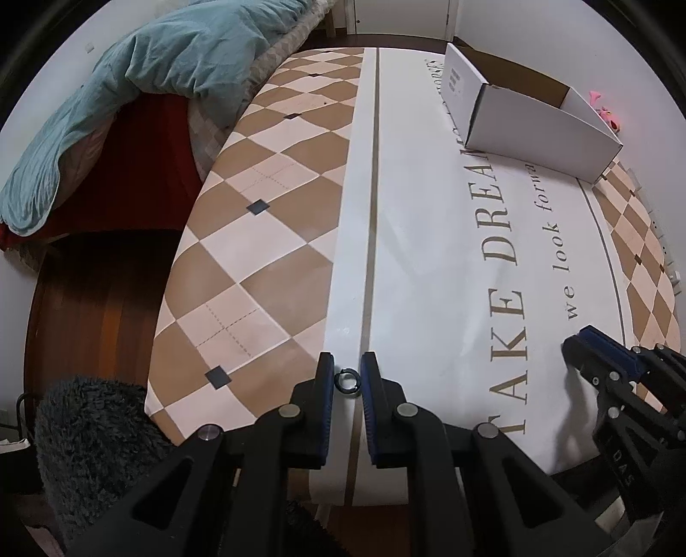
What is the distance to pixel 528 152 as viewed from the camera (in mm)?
176

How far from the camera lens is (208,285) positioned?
0.520ft

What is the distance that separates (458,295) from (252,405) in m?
0.135

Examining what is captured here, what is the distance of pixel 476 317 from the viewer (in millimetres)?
141

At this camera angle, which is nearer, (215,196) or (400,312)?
(400,312)

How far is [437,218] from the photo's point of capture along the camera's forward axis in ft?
0.544

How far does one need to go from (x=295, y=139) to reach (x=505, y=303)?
0.698 ft

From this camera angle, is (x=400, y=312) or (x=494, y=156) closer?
(x=400, y=312)

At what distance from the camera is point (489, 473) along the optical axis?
4.8 cm

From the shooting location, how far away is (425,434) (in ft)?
0.222

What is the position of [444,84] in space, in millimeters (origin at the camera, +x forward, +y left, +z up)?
(211, -111, 232)

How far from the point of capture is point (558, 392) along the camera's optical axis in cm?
11.9

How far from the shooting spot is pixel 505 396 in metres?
0.123

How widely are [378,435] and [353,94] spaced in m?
0.308

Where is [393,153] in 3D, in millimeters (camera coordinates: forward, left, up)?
(191, -39, 113)

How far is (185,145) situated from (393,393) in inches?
17.23

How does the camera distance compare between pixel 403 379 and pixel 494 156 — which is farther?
pixel 494 156

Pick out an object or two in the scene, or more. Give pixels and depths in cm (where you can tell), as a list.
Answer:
- brown-and-cream diamond-patterned cloth (274, 205): 17.7 cm
- rumpled teal quilt (142, 81)
